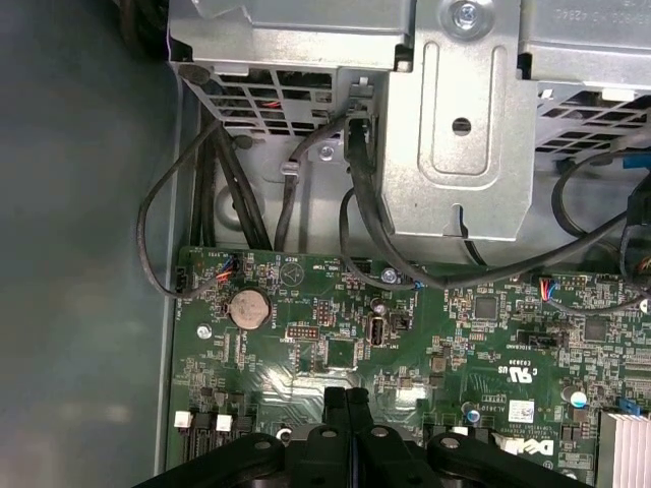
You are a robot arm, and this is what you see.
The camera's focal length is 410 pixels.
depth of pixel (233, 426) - 20 centimeters
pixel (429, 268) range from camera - 21 centimeters
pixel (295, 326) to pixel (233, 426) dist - 6 centimeters
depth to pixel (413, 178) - 13 centimeters
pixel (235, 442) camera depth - 10 centimeters
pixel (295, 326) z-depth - 21 centimeters
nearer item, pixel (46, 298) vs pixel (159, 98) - pixel (46, 298)
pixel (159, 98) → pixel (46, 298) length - 11 centimeters
